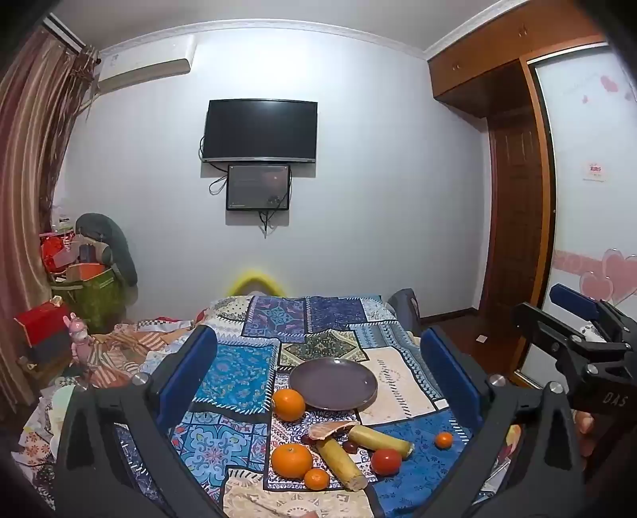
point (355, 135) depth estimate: 61.8 inches
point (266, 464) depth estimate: 10.8 inches
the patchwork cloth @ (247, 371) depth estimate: 20.7 inches
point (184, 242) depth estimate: 56.5 inches
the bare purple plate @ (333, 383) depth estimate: 19.6 inches
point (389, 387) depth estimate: 19.1 inches
